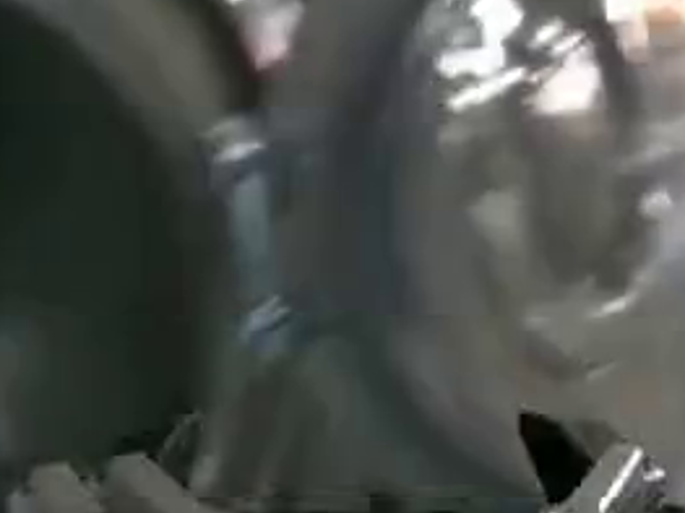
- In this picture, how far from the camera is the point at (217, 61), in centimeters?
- 56.8 cm.
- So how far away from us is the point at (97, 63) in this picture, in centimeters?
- 48.7 cm.
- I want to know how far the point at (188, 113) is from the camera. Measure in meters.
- 0.541 m.
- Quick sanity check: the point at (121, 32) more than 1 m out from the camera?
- No.
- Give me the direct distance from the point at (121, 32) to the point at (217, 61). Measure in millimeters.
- 82 mm.
